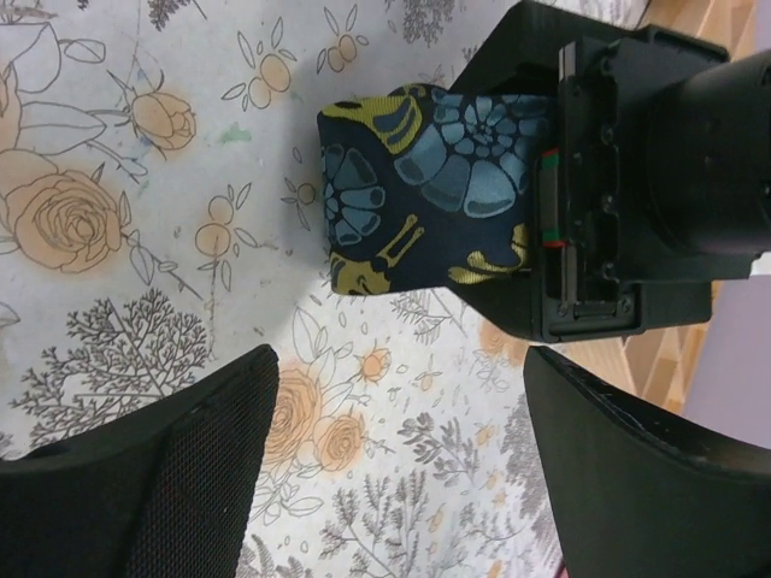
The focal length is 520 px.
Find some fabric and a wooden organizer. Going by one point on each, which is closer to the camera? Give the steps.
Fabric: at (430, 151), depth ~ 15.7 cm
Wooden organizer: at (646, 361), depth ~ 54.3 cm
Depths: 15.7 < 54.3
Answer: fabric
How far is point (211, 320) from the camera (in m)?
0.176
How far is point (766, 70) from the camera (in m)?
0.128
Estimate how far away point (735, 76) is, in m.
0.136
